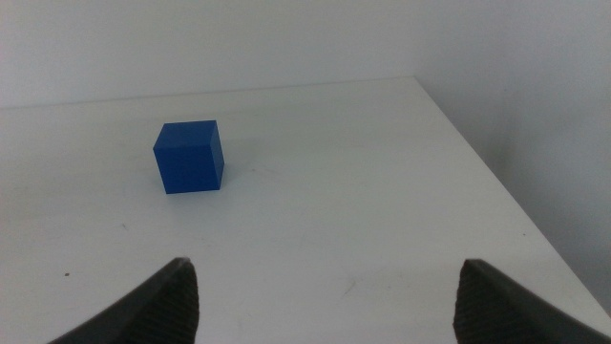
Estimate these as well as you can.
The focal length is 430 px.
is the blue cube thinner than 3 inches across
Yes

